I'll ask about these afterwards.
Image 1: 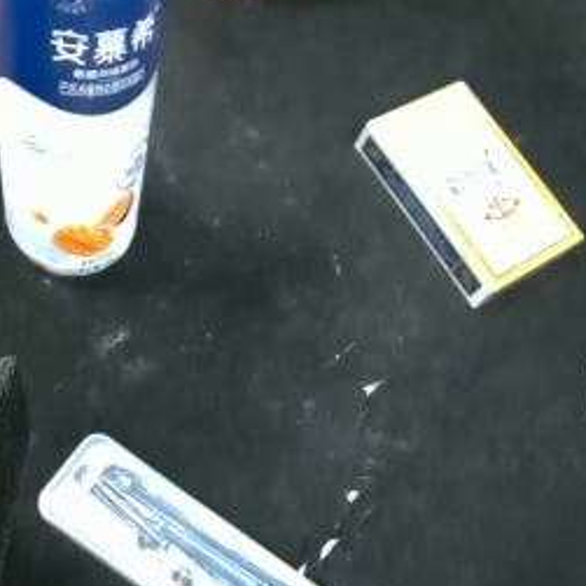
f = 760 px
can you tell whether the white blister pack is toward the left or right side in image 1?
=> left
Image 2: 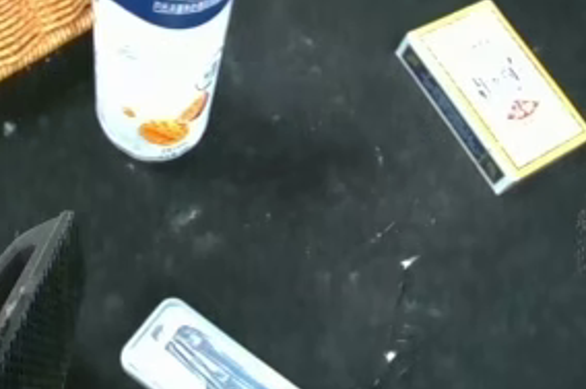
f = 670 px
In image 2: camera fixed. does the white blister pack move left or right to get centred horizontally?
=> right
